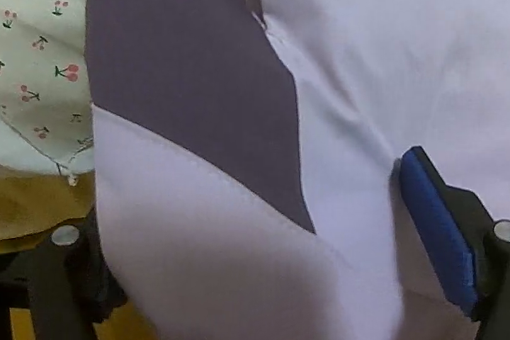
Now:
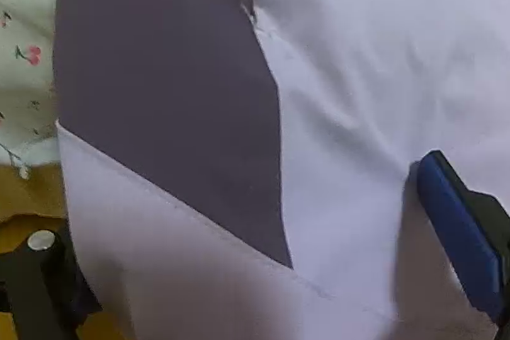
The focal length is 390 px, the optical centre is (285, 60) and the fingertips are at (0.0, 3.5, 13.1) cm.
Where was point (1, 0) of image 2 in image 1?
[36, 26]
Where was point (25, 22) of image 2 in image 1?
[61, 44]
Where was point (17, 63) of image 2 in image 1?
[57, 81]
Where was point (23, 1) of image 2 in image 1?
[57, 25]
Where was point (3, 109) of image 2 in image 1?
[47, 124]
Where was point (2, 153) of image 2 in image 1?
[50, 164]
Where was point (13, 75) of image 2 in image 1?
[54, 92]
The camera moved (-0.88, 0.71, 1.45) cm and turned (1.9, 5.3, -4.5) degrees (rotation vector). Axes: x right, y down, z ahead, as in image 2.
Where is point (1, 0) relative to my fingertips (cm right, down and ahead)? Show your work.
In image 1: (36, 26)
Lens distortion: too large to triangulate
Depth by eye ~ 19.2 cm
Right of the camera ~ -17.5 cm
Down from the camera ~ -3.7 cm
From the fingertips = (right, down, depth) - fingertips = (-17.5, -3.7, 19.2) - (0.0, 3.5, 13.1) = (-17.5, -7.2, 6.1) cm
If I closed now, would that point be between the fingertips? no
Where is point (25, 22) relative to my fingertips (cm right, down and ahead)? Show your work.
In image 1: (61, 44)
Lens distortion: too large to triangulate
Depth by eye ~ 21.0 cm
Right of the camera ~ -16.7 cm
Down from the camera ~ -2.4 cm
From the fingertips = (right, down, depth) - fingertips = (-16.7, -2.4, 21.0) - (0.0, 3.5, 13.1) = (-16.7, -5.9, 7.9) cm
If I closed now, would that point be between the fingertips? no
